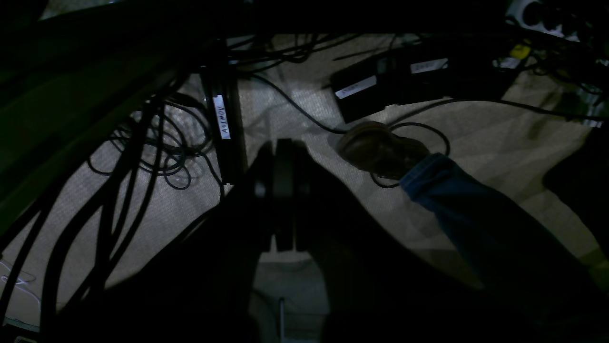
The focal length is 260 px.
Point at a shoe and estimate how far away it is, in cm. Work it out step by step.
Location: (376, 147)
Endpoints: (371, 173), (391, 132)
Size in the image = √((391 - 371)² + (173 - 132)²) = 46 px
Actual size ≈ 9.4 cm
Depth = focal length · actual size / size in the image = 260 · 9.4 / 46 = 53.1 cm
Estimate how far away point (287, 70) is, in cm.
51.4
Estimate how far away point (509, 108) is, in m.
0.574
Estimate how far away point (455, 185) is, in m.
0.490
